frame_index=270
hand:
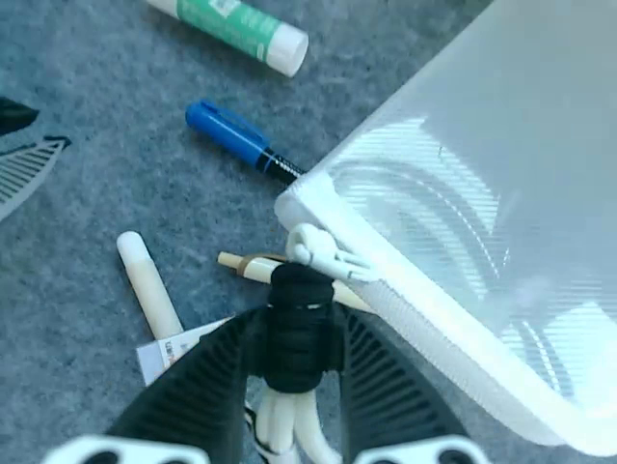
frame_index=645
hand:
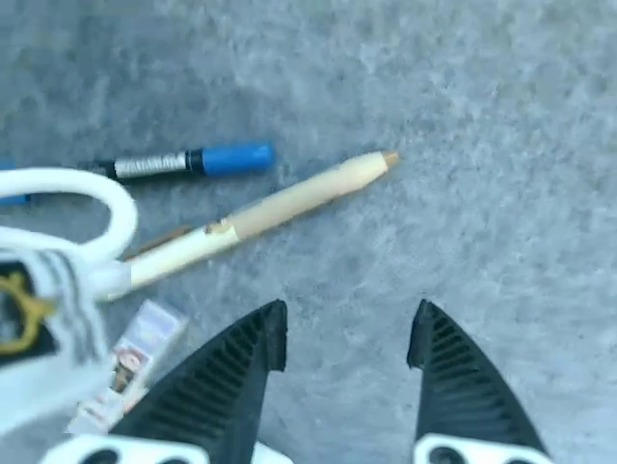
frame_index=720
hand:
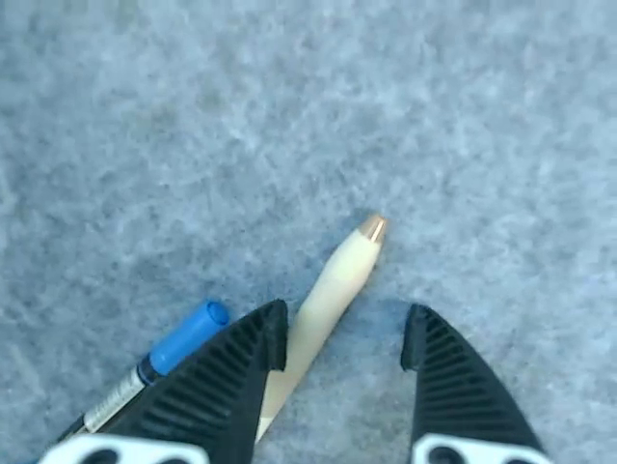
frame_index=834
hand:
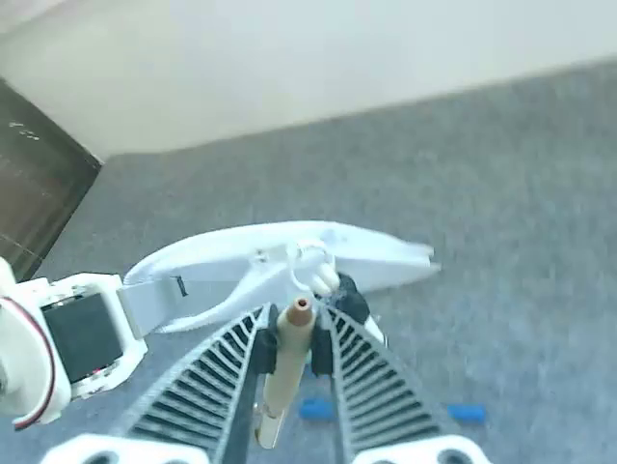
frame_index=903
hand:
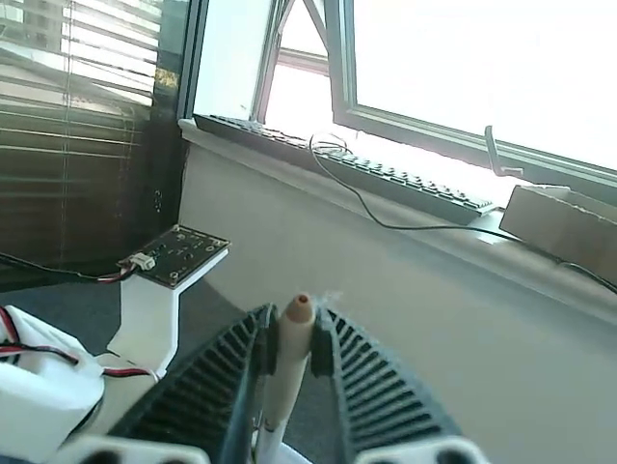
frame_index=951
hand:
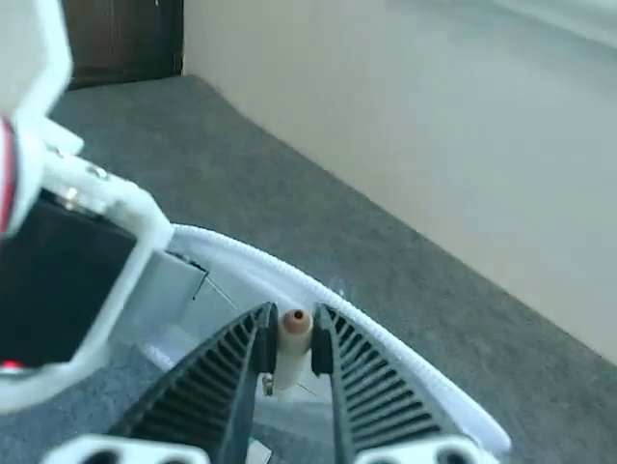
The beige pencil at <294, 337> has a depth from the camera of 0.121 meters.
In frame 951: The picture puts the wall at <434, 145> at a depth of 0.447 meters.
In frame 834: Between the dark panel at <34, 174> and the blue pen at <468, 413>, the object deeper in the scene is the dark panel.
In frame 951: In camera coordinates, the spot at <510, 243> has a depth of 0.435 meters.
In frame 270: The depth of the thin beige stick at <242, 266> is 0.195 meters.
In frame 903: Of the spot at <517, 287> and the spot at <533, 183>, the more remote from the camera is the spot at <533, 183>.
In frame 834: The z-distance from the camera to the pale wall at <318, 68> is 0.509 meters.
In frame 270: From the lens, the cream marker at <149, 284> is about 0.193 meters away.
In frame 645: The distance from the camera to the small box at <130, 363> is 0.173 meters.
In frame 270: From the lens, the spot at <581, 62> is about 0.210 meters away.
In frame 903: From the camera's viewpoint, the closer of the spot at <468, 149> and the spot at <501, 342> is the spot at <501, 342>.
